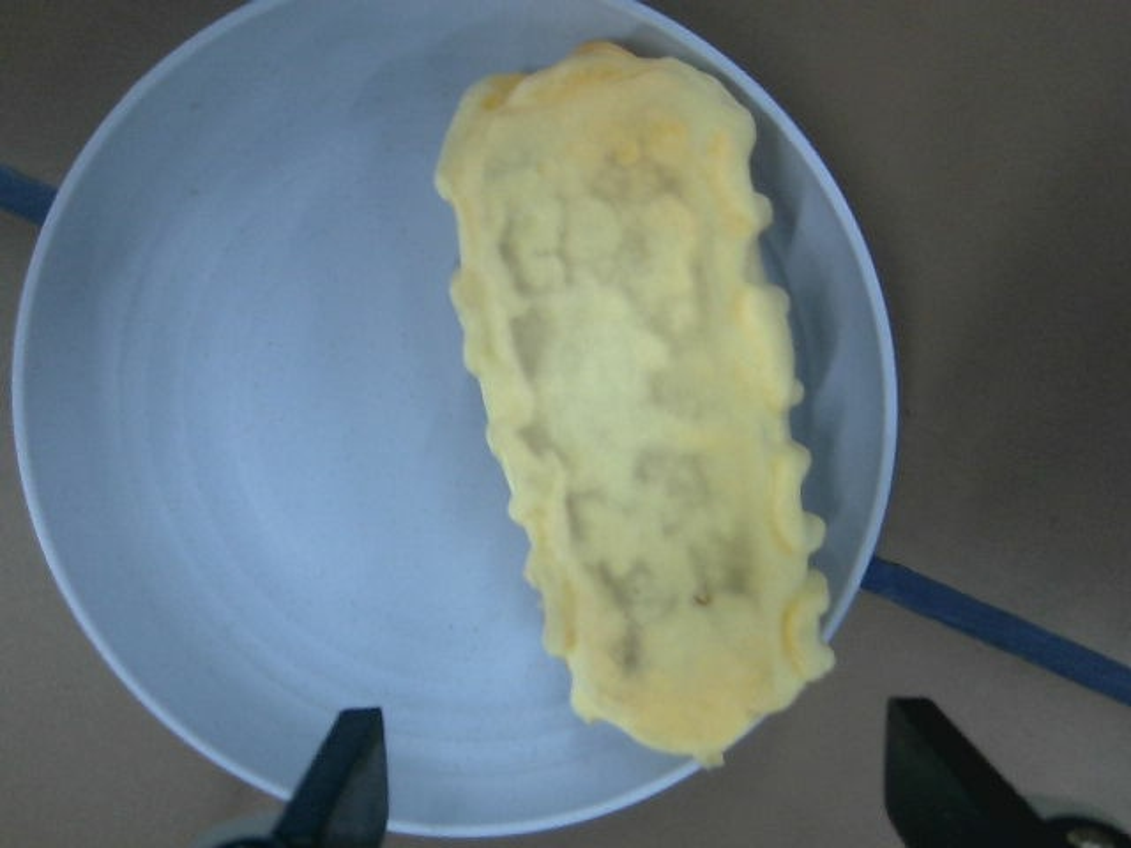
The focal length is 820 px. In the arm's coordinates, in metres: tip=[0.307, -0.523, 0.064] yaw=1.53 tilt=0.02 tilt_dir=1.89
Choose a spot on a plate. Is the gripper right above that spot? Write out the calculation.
Plate: at (265, 486)
Going straight down, the gripper lands at: (623, 687)
Offset right in the image ≈ -0.088 m
Offset up in the image ≈ 0.039 m
Image right, in the arm's axes = (cos(yaw), sin(yaw)) = (cos(1.53), sin(1.53)) = (0.041, 0.999)
Image up, in the arm's axes = (-sin(yaw), cos(yaw)) = (-0.999, 0.041)
Move = offset right × image right + offset up × image up = -0.088 × (0.041, 0.999) + 0.039 × (-0.999, 0.041) = (-0.043, -0.086) m
New position = tip + move = (0.307, -0.523) + (-0.043, -0.086) = (0.264, -0.609) m
Length of the move = √((-0.043)² + (-0.086)²) = 0.096 m
Lined up (within 0.02 m)? 0.096 ≥ 0.02, so no
